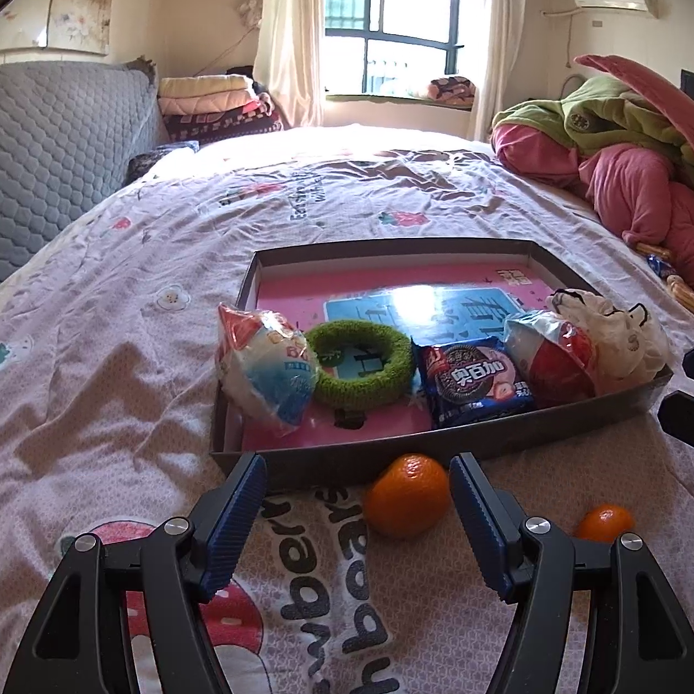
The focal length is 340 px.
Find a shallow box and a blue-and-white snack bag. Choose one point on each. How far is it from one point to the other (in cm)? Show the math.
Shallow box: at (476, 440), depth ≈ 15.8 cm
Blue-and-white snack bag: at (267, 370), depth ≈ 15.3 cm
Gap across the image ≈ 10.5 cm
Depth gap = 15.8 - 15.3 = 0.5 cm
Total distance = √(gap across the image² + depth gap²) = √(10.5² + 0.5²) = 10.5 cm
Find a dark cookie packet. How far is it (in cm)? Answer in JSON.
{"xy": [476, 382], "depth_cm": 17.6}
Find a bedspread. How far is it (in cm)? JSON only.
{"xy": [90, 343], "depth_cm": 22.4}
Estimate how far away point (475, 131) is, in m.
2.29
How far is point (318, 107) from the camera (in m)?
1.95
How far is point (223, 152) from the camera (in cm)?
82.0
